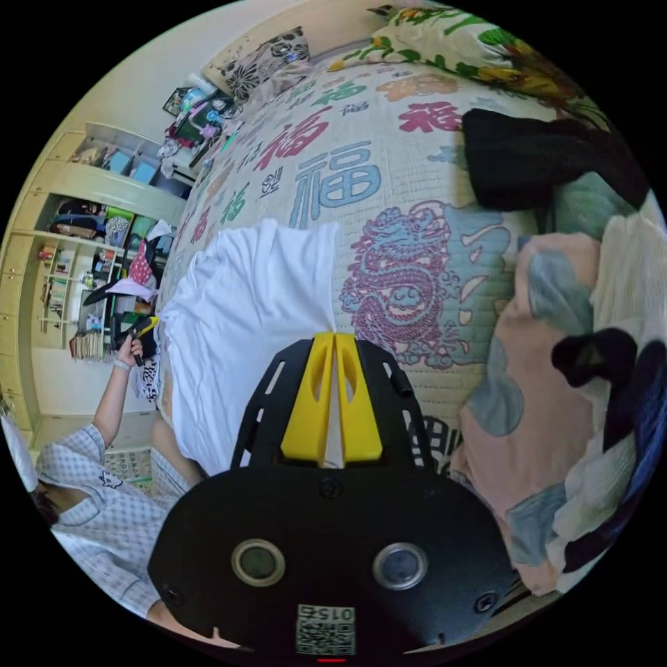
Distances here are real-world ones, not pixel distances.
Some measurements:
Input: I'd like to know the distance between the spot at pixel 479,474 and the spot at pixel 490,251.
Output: 7.6 in
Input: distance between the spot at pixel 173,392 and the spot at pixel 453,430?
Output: 28.6 in
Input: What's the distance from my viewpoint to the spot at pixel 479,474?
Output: 4.1 in
